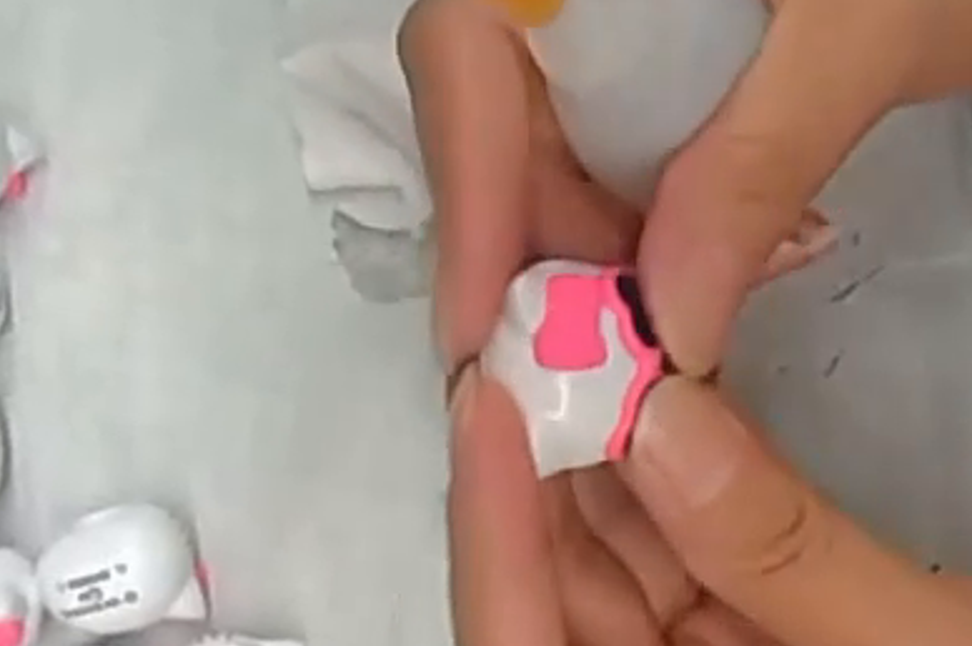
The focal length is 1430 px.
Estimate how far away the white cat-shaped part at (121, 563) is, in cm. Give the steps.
Edge pixels: (35, 572), (203, 572)
True span ≈ 2.9 cm
Apparent span = 203 - 35 = 168 px
Distance = focal length × true span / apparent span = 1430 × 2.9 / 168 = 24.7 cm
